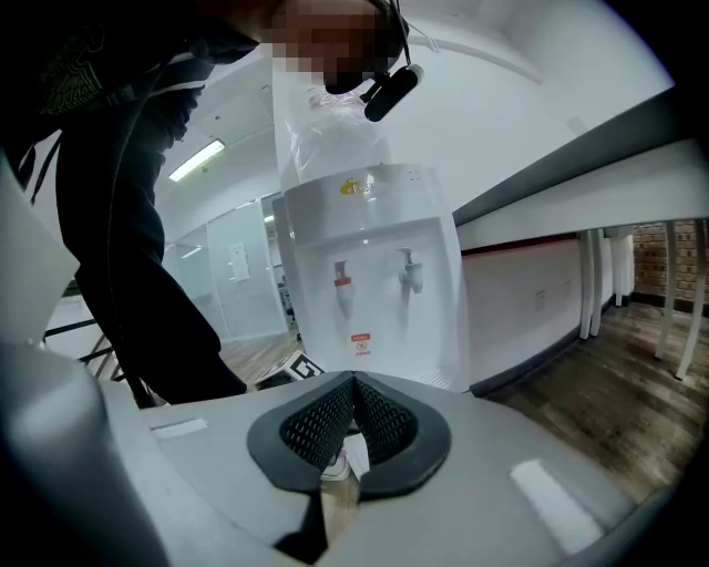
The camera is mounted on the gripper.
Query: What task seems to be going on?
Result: Possibly getting water with a gripper.
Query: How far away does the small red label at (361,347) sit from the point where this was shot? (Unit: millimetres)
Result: About 299 millimetres.
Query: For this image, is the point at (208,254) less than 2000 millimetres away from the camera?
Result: Nope.
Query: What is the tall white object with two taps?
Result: It is a water dispenser.
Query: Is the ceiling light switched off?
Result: No, it's on.
